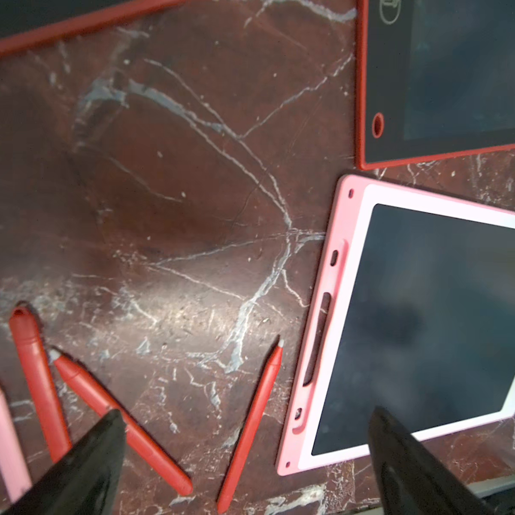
How much lateral travel brings the tool tip in line with the pink tablet at column 346, row 209? Answer in a sentence. Answer: In the left-right direction, the pink tablet at column 346, row 209 is displaced from the claw by 2.1 in right.
For pointing straight at the pink tablet at column 346, row 209, is the needed shift up or down in the camera frame? Answer in a sentence. Answer: For the fingers to point right at the pink tablet at column 346, row 209, the wrist-cam view says move up.
What's the remaining forward stroke to the pink tablet at column 346, row 209? Answer in a sentence. Answer: Along where the gripper points, the separation between its tips and the pink tablet at column 346, row 209 is 3.5 in.
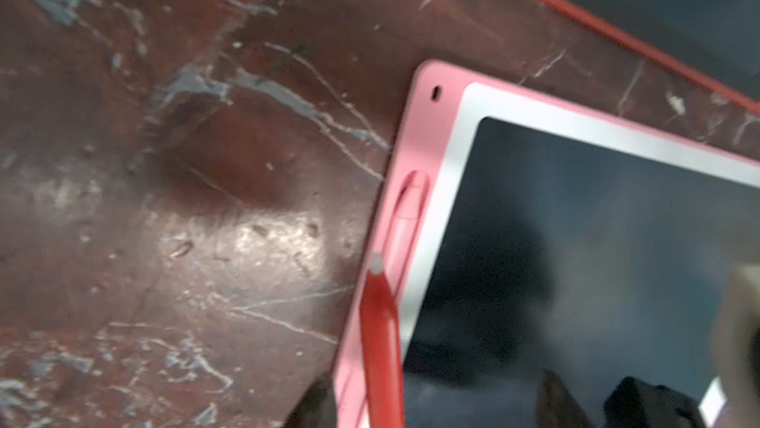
For pointing straight at the white-and-pink writing tablet at column 424, row 144, is the needed shift up or down in the camera frame? Answer in a sentence. Answer: For the fingers to point right at the white-and-pink writing tablet at column 424, row 144, the wrist-cam view says move up.
What's the remaining forward stroke to the white-and-pink writing tablet at column 424, row 144? Answer in a sentence. Answer: Along where the gripper points, the separation between its tips and the white-and-pink writing tablet at column 424, row 144 is 2.2 in.
